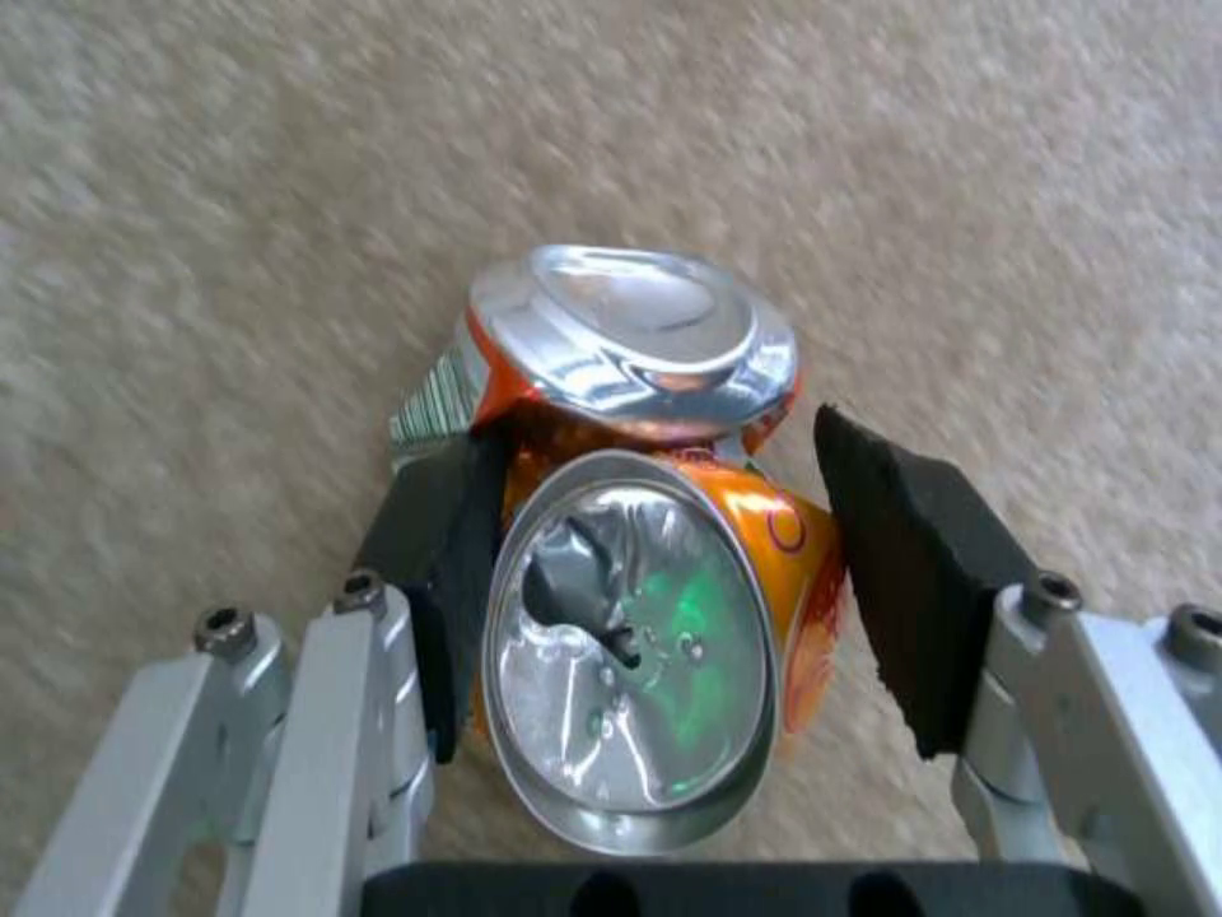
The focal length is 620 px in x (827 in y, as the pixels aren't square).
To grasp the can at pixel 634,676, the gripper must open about 5.7 cm.
